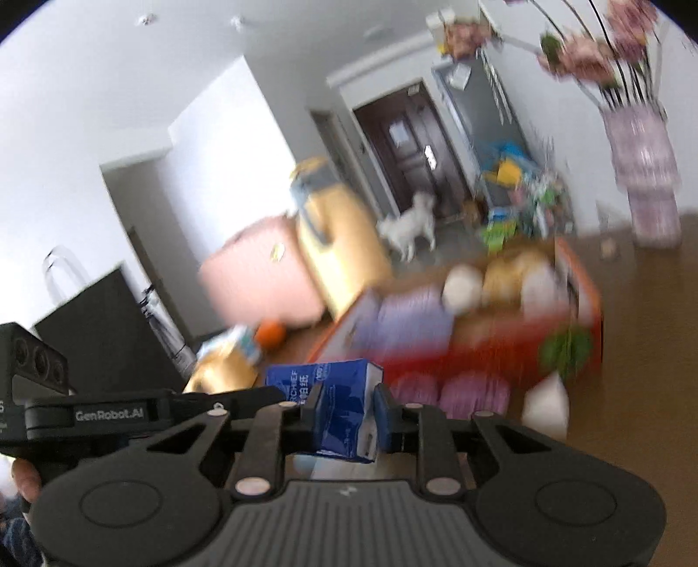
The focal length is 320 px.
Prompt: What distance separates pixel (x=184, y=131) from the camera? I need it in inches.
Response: I'd say 110.3 inches.

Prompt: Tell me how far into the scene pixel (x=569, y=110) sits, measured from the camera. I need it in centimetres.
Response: Somewhere near 99.0 centimetres.

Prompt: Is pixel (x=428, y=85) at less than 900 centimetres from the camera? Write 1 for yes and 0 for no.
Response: 1

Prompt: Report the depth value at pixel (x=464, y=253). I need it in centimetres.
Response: I'd say 297.3 centimetres.

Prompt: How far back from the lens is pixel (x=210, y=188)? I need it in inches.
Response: Close to 120.3 inches.

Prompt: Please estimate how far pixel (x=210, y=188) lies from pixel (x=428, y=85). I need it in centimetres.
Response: It's about 321.4 centimetres.

